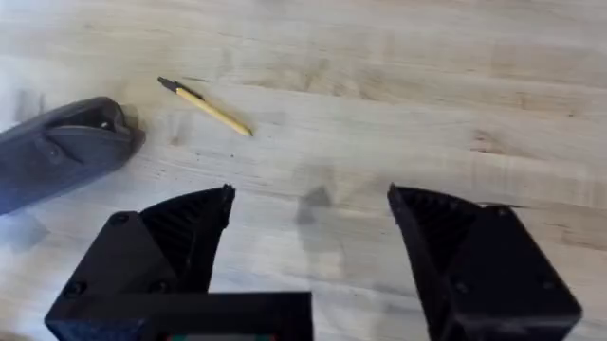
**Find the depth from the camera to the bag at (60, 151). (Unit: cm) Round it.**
39

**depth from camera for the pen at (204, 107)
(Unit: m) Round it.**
0.44

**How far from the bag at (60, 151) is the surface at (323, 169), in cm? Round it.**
30

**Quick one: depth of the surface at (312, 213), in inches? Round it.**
17

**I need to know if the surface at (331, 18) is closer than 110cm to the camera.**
yes

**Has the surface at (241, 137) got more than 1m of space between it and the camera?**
no

